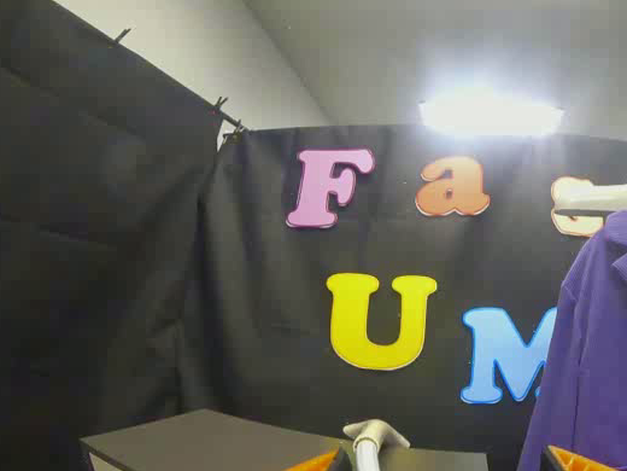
> distance camera pixel (x=293, y=160)
51.1in
> depth of pixel (x=474, y=307)
38.1in
> Which one's further back, pixel (x=461, y=131) or pixel (x=432, y=388)?
pixel (x=461, y=131)
> Is it pixel (x=601, y=74) or pixel (x=357, y=333) that's closer to the camera?
pixel (x=357, y=333)
> In this picture, how far from the camera is pixel (x=444, y=170)?
45.0in
> In the actual world, pixel (x=432, y=388) is how far from pixel (x=444, y=170)?
29.1in
> What is the direct line distance between pixel (x=357, y=333) and pixel (x=293, y=160)?
26.8in
